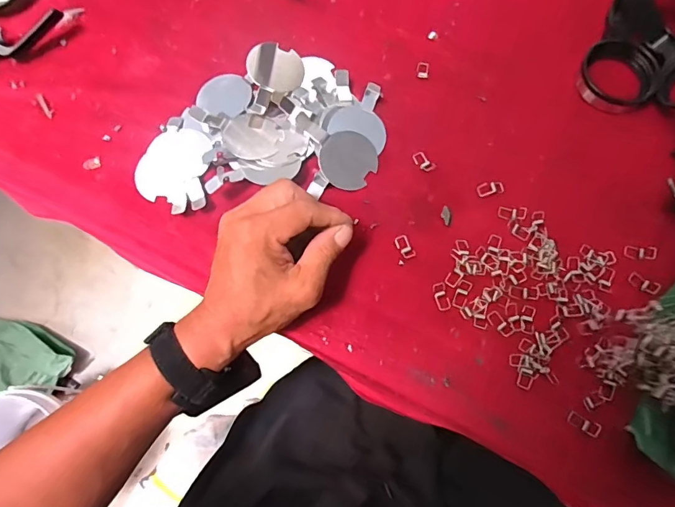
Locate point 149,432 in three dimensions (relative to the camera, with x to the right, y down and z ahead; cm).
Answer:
(-14.4, 13.9, 34.1)

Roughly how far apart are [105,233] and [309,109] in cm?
22.5

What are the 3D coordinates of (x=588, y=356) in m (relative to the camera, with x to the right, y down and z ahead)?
(0.212, 0.087, 0.366)

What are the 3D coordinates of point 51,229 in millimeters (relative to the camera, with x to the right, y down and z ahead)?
(-773, -63, 1219)

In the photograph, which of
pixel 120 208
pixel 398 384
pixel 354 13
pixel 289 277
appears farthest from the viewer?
pixel 354 13

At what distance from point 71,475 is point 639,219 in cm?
50.8

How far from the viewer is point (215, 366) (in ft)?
1.128

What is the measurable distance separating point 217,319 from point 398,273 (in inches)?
6.32

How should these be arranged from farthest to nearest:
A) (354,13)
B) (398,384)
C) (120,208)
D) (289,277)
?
(354,13) > (120,208) > (398,384) > (289,277)

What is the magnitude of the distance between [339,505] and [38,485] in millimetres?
257

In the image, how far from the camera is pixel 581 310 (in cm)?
37.7

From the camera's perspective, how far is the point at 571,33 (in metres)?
0.460

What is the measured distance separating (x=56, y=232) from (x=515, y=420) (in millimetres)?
1263

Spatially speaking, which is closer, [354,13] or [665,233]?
[665,233]

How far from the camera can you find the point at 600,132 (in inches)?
16.84

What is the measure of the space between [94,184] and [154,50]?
0.154 meters

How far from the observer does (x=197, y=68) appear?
18.22 inches

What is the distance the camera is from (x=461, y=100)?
1.448 ft

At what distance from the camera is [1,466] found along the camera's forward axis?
31.2 cm

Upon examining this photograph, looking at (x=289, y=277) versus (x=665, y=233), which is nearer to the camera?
(x=289, y=277)

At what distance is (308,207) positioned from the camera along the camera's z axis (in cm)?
33.9

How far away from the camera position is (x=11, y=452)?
31.7 cm

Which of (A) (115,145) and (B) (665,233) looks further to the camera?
(A) (115,145)
